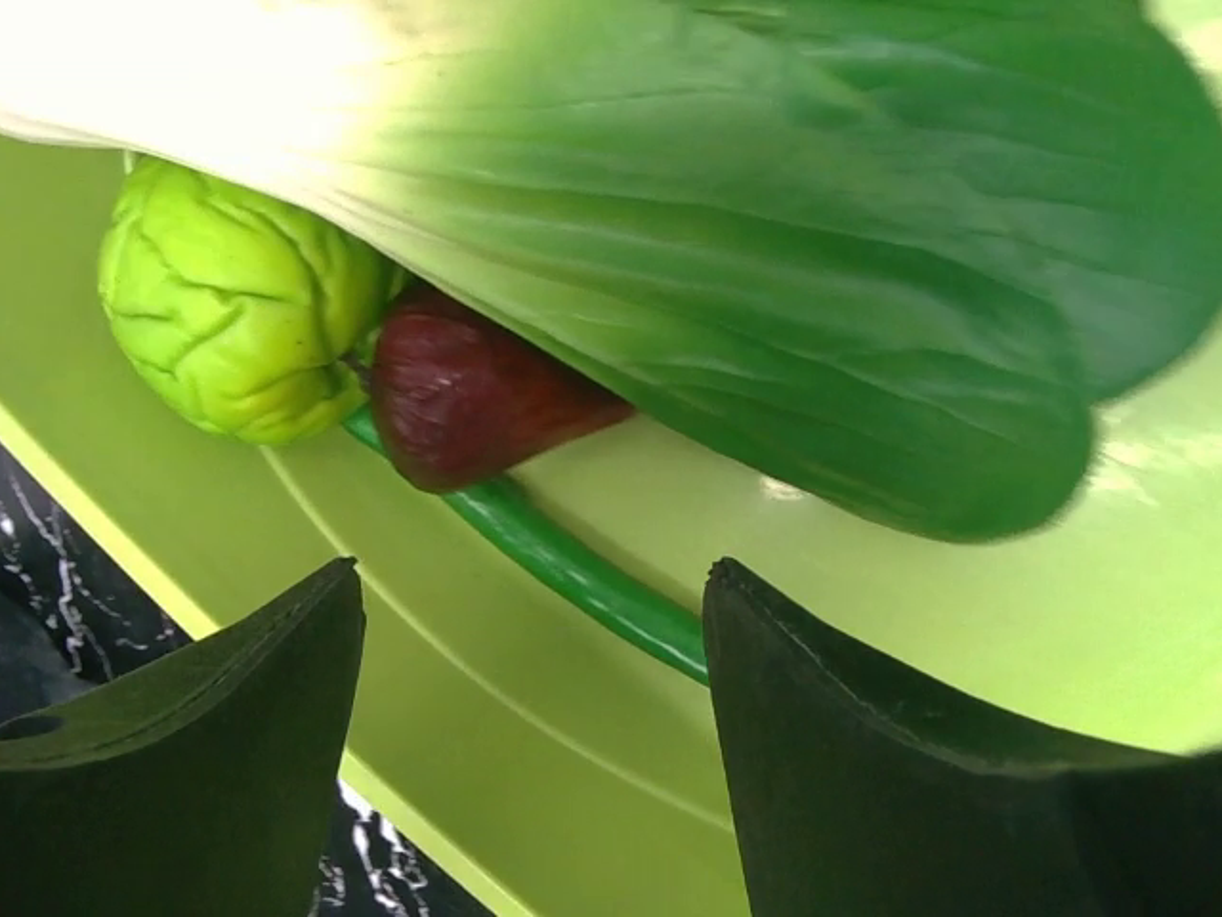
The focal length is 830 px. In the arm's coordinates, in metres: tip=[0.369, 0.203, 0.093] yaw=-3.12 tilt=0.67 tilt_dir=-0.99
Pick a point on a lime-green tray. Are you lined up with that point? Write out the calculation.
Lime-green tray: pixel (1144, 625)
Where the gripper would land if lowered vertically: (640, 459)
Error right in the picture ≈ 0.116 m
Error up in the picture ≈ -0.028 m
Picture right, in the arm's axes = (cos(yaw), sin(yaw)) = (cos(-3.12), sin(-3.12)) = (-1.000, -0.022)
Picture up, in the arm's axes = (-sin(yaw), cos(yaw)) = (0.022, -1.000)
Move = error right · picture right + error up · picture up = 0.116 · (-1.000, -0.022) + (-0.028) · (0.022, -1.000) = (-0.117, 0.025) m
New position = tip + move = (0.369, 0.203) + (-0.117, 0.025) = (0.252, 0.228) m
Length of the move = √((-0.117)² + 0.025²) = 0.120 m
Lined up (within 0.02 m)? 0.120 ≥ 0.02, so no
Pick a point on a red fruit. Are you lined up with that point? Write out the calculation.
Red fruit: pixel (482, 402)
Where the gripper would land if lowered vertically: (640, 459)
Error right in the picture ≈ -0.025 m
Error up in the picture ≈ 0.022 m
Picture right, in the arm's axes = (cos(yaw), sin(yaw)) = (cos(-3.12), sin(-3.12)) = (-1.000, -0.022)
Picture up, in the arm's axes = (-sin(yaw), cos(yaw)) = (0.022, -1.000)
Move = error right · picture right + error up · picture up = -0.025 · (-1.000, -0.022) + 0.022 · (0.022, -1.000) = (0.025, -0.021) m
New position = tip + move = (0.369, 0.203) + (0.025, -0.021) = (0.394, 0.182) m
Length of the move = √(0.025² + (-0.021)²) = 0.033 m
Lined up (within 0.02 m)? 0.033 ≥ 0.02, so no
